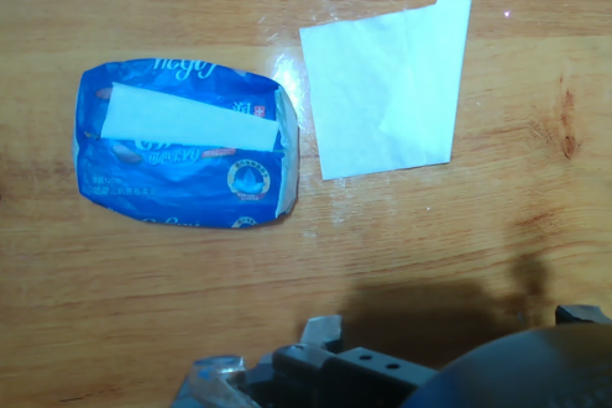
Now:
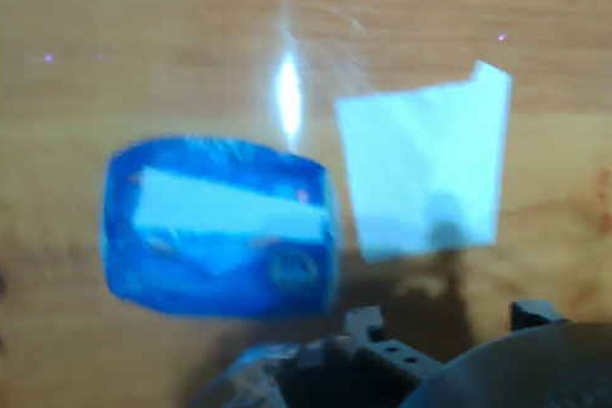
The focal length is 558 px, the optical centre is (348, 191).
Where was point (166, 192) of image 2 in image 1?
[132, 105]
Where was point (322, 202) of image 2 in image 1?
[276, 116]
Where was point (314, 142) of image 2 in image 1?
[281, 68]
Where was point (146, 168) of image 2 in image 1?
[114, 85]
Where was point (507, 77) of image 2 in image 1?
[469, 1]
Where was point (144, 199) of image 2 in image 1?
[111, 111]
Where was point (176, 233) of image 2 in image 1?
[139, 141]
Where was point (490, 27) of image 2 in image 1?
out of view
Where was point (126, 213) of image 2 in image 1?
[95, 124]
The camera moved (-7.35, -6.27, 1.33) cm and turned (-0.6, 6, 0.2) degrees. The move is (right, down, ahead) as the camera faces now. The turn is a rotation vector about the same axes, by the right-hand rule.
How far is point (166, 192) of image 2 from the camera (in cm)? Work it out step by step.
In image 1: (132, 105)
Lens distortion: small
With the camera's turn undone = (132, 105) rotated by (0.6, -6, -0.2) degrees = (61, 96)
Disparity in x = 61 - 166 = -105 px
Pixels from centre = 61 - 348 = -287 px
Depth = (focal length * move right - pixels from centre * move ahead) / disparity = (558 * (-7.35) - (-287) * 1.33) / (-105) = (-4101.3 - (-381.71)) / (-105) = -3719.59 / (-105) = 35.4 cm
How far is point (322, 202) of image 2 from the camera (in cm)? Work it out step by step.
In image 1: (276, 116)
Lens distortion: small
With the camera's turn undone = (276, 116) rotated by (0.6, -6, -0.2) degrees = (215, 109)
Disparity in x = 215 - 322 = -107 px
Pixels from centre = 215 - 348 = -133 px
Depth = (focal length * move right - pixels from centre * move ahead) / disparity = (558 * (-7.35) - (-133) * 1.33) / (-107) = (-4101.3 - (-176.89)) / (-107) = -3924.41 / (-107) = 36.7 cm
